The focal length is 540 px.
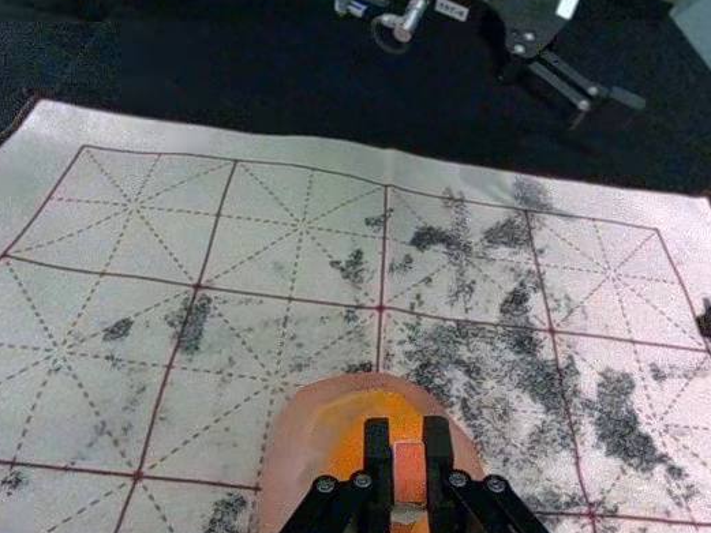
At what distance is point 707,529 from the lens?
23.6 centimetres

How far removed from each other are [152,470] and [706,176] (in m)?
0.442

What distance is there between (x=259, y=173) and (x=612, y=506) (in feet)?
0.885

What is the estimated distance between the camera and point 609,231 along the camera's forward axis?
360 millimetres

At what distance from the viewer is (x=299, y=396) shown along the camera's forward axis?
24.5cm

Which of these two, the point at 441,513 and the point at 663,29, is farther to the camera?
the point at 663,29

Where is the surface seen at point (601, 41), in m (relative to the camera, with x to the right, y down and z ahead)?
(0.260, -0.238, 0.551)

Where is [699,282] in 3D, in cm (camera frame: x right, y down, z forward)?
(22.4, 1.1, 33.8)

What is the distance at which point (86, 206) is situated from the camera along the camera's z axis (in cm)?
31.6

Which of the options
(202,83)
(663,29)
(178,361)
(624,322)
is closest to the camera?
(178,361)

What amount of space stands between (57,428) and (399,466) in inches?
6.38

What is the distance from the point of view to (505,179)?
381 millimetres

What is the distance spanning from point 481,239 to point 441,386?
0.111m

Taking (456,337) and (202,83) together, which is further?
(202,83)

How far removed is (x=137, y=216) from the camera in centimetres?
31.5

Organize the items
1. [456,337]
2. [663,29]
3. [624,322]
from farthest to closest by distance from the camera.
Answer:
[663,29] > [624,322] > [456,337]

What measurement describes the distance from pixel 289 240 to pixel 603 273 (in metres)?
0.197

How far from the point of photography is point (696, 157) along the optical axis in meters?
0.433

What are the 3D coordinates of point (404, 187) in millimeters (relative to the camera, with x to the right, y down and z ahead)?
(33, -53, 360)

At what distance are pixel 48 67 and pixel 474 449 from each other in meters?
0.834

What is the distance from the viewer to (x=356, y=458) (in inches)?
8.92

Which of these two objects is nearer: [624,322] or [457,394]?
[457,394]

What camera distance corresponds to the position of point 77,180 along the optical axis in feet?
1.075
